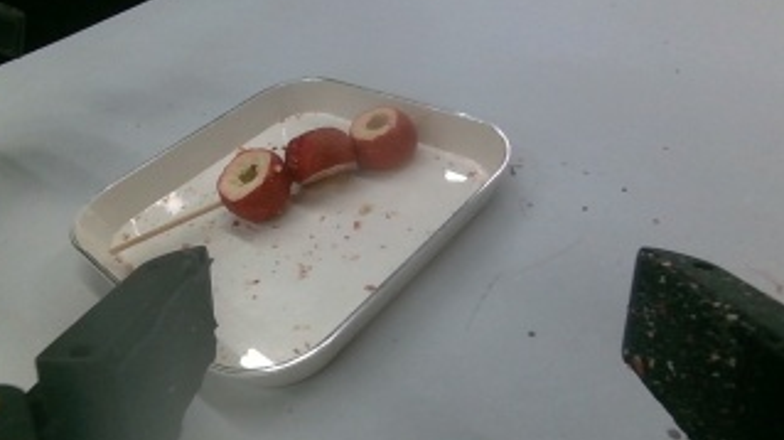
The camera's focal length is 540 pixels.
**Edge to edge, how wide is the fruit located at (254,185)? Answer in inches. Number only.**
1.1

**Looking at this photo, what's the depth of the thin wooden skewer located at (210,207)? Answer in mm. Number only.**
229

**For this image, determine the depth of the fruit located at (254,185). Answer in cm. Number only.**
21.5

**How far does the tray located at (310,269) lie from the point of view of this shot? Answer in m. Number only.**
0.203

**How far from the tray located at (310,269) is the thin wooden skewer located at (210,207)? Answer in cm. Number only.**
5.8

